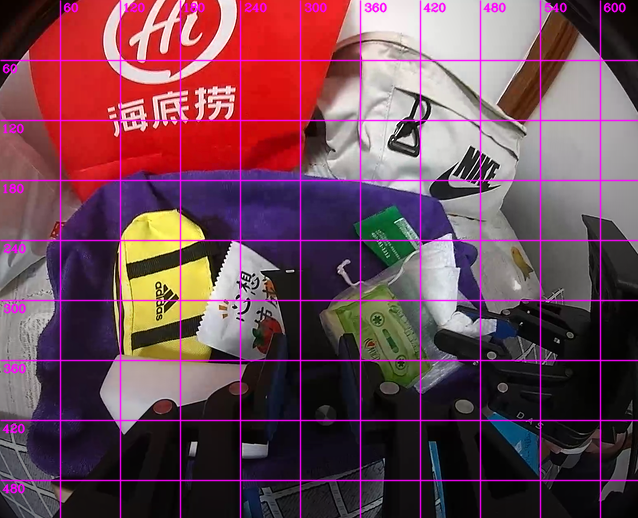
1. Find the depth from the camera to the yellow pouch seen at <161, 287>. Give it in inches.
~5.2 inches.
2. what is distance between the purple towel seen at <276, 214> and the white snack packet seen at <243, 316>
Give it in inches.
~4.0 inches.
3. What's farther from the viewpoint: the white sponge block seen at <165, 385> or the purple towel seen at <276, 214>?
The purple towel.
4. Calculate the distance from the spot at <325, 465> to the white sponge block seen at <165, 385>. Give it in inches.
~3.7 inches.
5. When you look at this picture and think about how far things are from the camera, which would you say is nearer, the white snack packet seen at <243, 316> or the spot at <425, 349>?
The white snack packet seen at <243, 316>.
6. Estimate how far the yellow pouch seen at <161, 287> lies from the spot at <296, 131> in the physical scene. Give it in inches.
~6.1 inches.
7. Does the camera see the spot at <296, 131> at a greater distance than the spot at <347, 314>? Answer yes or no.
Yes.
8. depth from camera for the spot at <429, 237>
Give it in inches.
~9.3 inches.
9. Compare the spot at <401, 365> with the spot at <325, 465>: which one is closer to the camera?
The spot at <325, 465>.
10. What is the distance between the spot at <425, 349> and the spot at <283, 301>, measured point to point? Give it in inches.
~4.9 inches.
